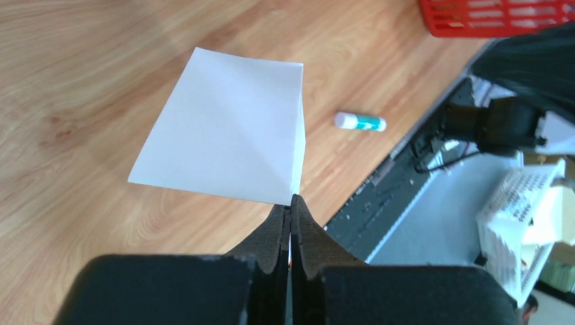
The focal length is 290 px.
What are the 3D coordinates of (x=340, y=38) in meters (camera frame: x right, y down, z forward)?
(0.058, -0.152, 0.352)

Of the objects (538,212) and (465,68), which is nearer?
(465,68)

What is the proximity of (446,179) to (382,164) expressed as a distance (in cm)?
21.4

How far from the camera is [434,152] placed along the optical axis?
0.52m

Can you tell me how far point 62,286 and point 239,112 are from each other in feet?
0.72

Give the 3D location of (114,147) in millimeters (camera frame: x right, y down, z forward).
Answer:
(-144, -15, 236)

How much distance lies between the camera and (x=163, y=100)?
0.25 metres

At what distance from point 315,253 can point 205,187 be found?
0.207ft

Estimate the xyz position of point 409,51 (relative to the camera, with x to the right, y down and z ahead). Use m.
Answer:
(0.174, -0.170, 0.435)

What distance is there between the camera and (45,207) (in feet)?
0.71

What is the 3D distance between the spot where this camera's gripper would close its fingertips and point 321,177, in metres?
0.24

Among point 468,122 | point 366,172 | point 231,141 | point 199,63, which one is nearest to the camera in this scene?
point 231,141

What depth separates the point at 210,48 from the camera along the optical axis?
0.866 feet

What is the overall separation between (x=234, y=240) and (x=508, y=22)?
0.42 m

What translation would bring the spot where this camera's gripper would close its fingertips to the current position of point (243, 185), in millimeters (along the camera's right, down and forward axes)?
(-20, -9, -23)

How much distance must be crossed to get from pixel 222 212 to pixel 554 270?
4285mm

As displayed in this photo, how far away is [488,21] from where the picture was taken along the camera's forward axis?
368 mm

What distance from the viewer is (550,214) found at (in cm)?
75.3

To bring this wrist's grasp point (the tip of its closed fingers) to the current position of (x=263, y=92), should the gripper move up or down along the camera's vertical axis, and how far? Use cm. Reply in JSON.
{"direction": "up", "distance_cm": 5.9}

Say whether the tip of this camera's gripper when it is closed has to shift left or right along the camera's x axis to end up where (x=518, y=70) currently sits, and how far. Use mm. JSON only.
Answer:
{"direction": "right", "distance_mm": 83}

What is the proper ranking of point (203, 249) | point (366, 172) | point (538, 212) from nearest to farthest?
point (203, 249) → point (366, 172) → point (538, 212)

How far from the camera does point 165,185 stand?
0.12 meters

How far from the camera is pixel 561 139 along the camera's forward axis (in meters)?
0.38

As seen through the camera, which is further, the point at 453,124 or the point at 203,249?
the point at 453,124

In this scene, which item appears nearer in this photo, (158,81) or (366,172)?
(158,81)

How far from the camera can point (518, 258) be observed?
0.64m

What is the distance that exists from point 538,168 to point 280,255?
34.09 inches
